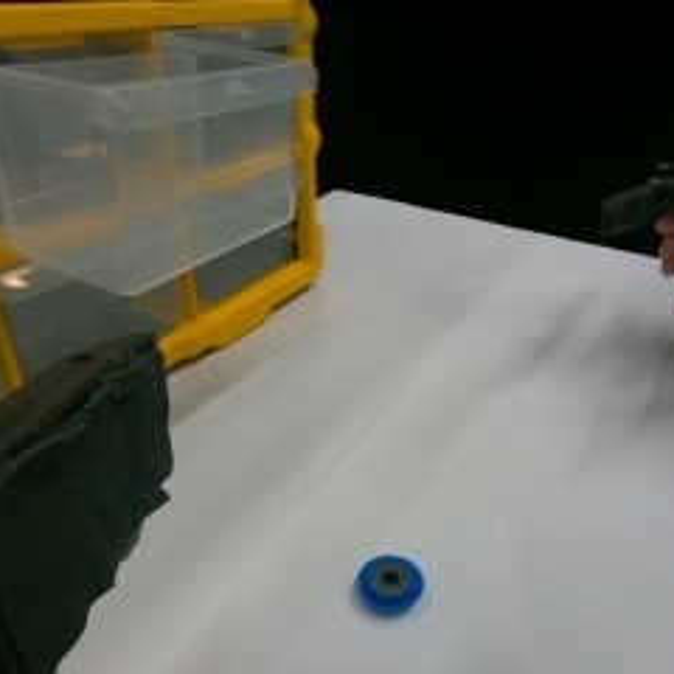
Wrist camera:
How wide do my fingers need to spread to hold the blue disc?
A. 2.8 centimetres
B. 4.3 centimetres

A

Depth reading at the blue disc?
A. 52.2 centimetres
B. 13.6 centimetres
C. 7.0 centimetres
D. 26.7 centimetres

D

